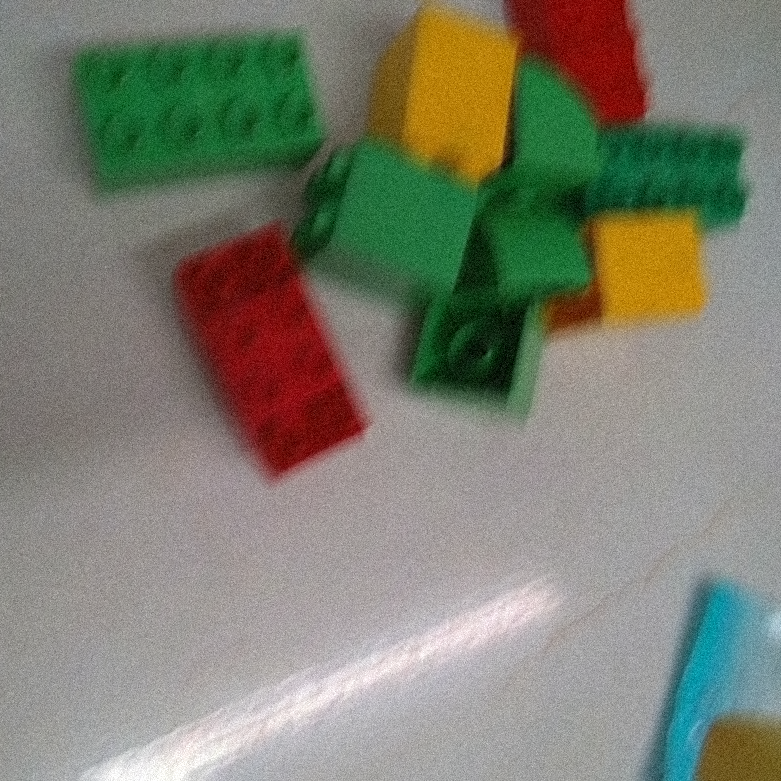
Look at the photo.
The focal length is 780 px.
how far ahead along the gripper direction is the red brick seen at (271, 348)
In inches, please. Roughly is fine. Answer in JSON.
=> {"answer_in": 5}
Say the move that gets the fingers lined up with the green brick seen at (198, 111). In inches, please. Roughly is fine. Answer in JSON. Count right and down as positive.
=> {"right_in": -1, "down_in": -3}
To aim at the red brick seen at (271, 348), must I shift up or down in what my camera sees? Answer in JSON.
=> {"answer": "up"}
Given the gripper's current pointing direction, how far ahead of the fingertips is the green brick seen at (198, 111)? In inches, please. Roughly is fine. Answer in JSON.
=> {"answer_in": 6}
